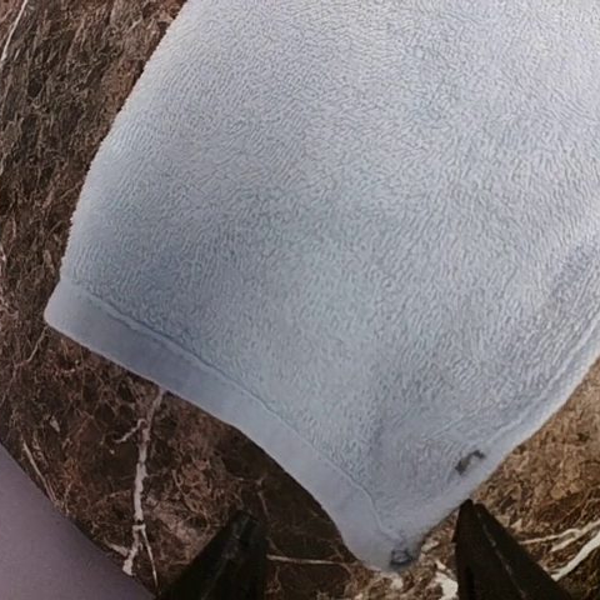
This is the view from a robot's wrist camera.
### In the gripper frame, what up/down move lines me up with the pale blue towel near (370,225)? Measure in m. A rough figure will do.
0.06 m up

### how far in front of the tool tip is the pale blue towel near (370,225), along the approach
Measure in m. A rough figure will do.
0.05 m

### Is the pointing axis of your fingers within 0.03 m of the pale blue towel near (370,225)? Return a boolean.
False

